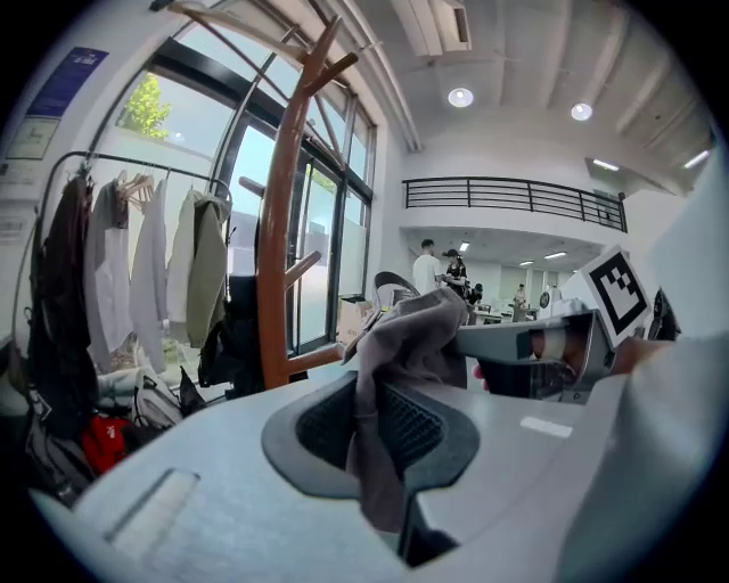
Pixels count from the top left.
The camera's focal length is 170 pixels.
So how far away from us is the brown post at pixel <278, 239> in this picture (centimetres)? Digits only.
17.5
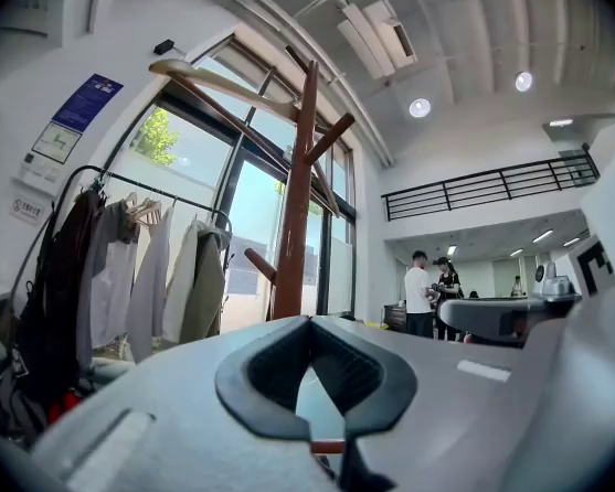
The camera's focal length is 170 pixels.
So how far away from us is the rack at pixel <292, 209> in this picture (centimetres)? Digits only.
19.6
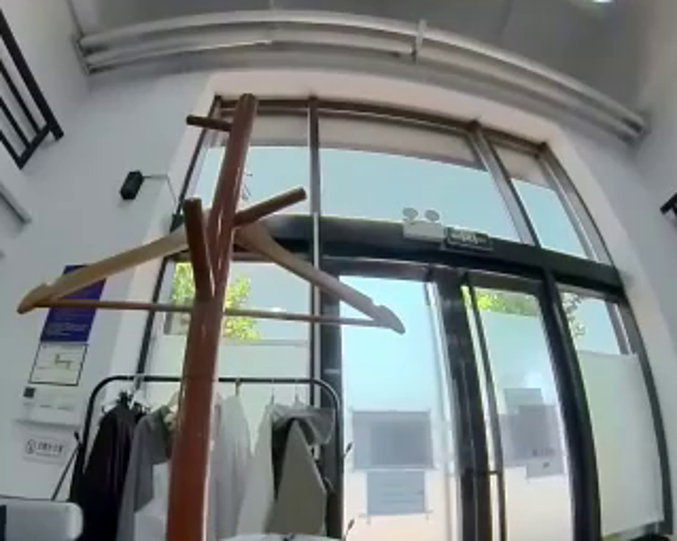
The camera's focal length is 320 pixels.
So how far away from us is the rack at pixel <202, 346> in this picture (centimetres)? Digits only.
25.8
